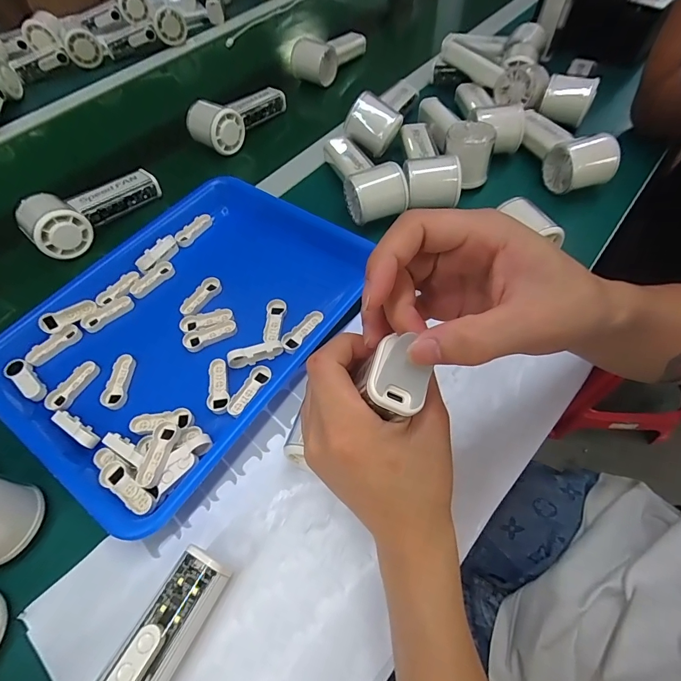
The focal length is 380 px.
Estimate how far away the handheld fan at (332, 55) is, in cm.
62.9
